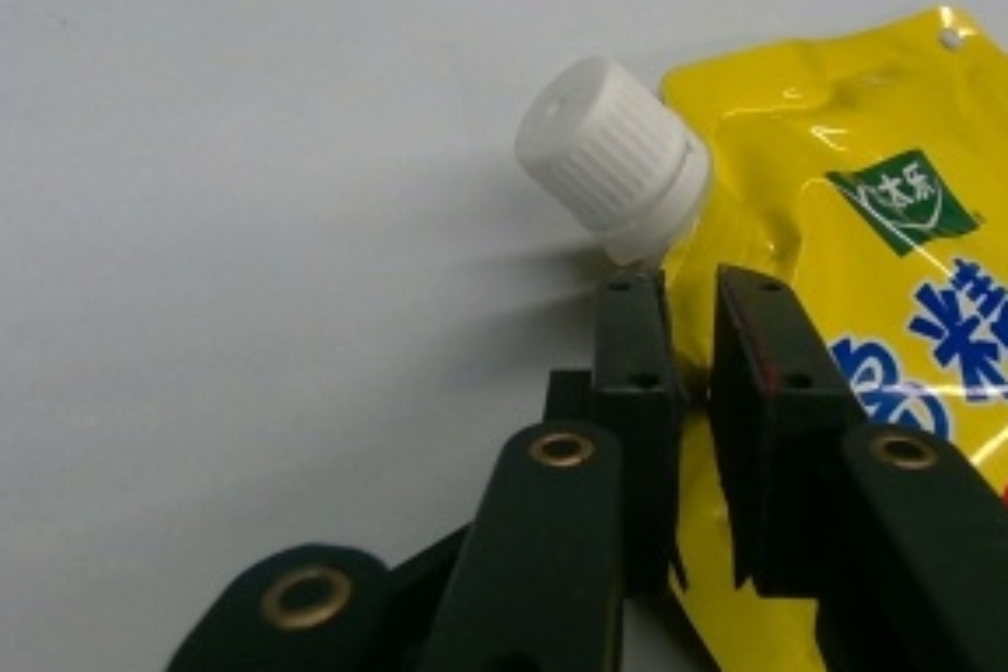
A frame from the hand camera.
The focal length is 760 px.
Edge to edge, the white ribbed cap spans 1.7 cm.
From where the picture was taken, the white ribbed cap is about 9.0 cm away.
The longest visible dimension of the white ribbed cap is 2.6 cm.
